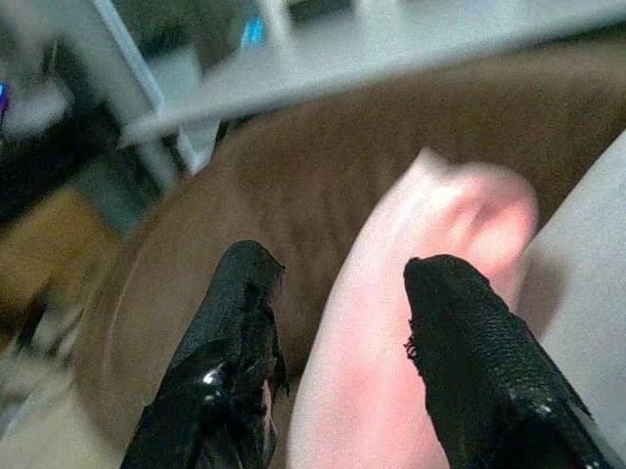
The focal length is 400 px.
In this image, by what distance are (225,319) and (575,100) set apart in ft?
1.45

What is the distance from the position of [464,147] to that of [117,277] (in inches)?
17.75

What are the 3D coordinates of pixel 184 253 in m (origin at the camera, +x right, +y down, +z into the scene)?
(-0.170, 0.030, 0.523)

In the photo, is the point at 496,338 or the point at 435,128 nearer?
the point at 496,338

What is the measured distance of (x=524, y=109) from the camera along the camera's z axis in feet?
1.36

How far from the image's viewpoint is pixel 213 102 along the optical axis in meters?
0.84

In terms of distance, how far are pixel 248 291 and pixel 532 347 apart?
0.05m

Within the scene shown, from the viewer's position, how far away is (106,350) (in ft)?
1.58

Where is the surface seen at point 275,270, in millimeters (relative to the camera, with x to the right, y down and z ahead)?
(-9, 9, 91)

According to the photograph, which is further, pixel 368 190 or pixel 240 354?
pixel 368 190

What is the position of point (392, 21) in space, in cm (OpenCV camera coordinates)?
(17.3, -45.9, 87.6)

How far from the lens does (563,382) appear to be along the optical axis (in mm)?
63

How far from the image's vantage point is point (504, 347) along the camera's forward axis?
0.06m

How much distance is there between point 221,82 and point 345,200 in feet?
1.97

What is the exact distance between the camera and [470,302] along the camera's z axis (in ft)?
0.24

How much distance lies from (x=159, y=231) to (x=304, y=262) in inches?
7.72

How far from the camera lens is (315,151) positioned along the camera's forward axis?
511 millimetres

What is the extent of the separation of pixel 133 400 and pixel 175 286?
0.14 m

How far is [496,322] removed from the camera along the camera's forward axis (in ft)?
0.22

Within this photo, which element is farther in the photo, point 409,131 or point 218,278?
point 409,131

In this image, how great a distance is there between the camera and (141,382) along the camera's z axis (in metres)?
0.49
